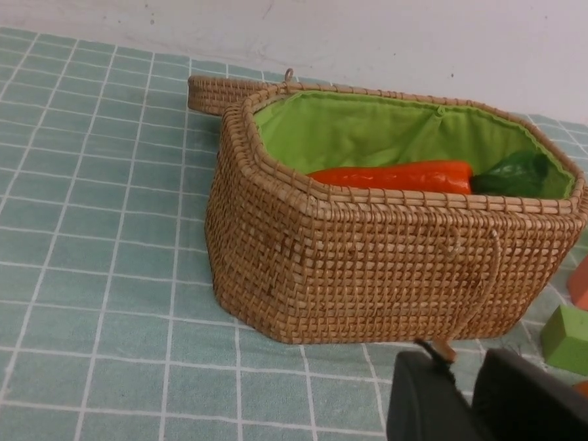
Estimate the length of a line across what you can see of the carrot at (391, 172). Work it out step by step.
Physical span ≈ 11.5 cm
Endpoints: (324, 169), (470, 177)
Span in pixels = √((470 - 324)² + (177 - 169)²) = 146 px
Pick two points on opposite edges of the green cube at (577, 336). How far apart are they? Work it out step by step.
Physical span ≈ 4.7 cm
Endpoints: (567, 370), (586, 311)
Span in pixels = √((586 - 567)² + (370 - 311)²) = 62 px
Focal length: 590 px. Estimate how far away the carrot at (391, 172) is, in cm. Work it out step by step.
Depth = focal length · physical span / span in pixels = 590 · 11.5 / 146 = 46.5 cm
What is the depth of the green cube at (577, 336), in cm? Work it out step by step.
Depth = focal length · physical span / span in pixels = 590 · 4.7 / 62 = 44.7 cm
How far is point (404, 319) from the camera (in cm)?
42.7
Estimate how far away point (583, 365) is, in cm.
44.6
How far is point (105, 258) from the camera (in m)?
0.466
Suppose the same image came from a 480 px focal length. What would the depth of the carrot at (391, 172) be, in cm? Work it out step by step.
Depth = focal length · physical span / span in pixels = 480 · 11.5 / 146 = 37.8 cm
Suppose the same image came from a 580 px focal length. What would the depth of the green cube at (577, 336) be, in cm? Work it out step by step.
Depth = focal length · physical span / span in pixels = 580 · 4.7 / 62 = 44.0 cm
